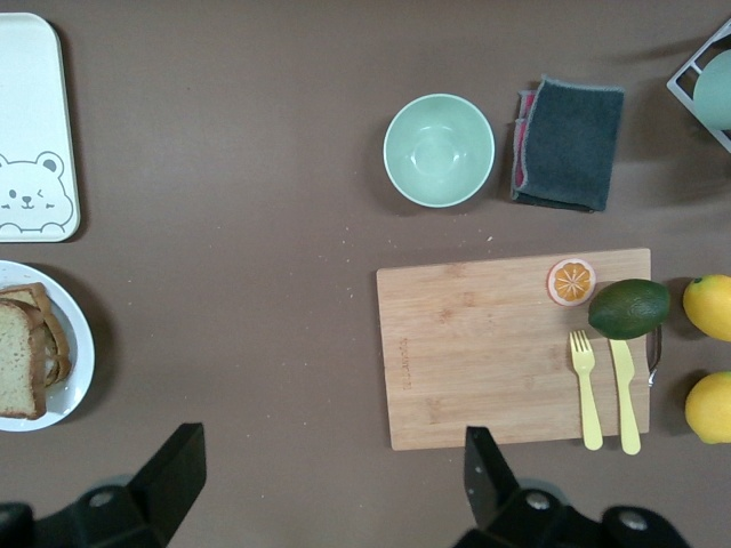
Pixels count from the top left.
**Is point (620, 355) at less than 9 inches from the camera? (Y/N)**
N

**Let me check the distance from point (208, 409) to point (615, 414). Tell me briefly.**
About 20.8 inches apart.

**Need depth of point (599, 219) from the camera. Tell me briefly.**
Estimated at 21.0 inches.

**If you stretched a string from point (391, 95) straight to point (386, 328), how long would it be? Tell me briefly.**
Estimated: 11.0 inches.

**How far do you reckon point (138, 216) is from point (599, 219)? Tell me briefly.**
They're about 22.5 inches apart.

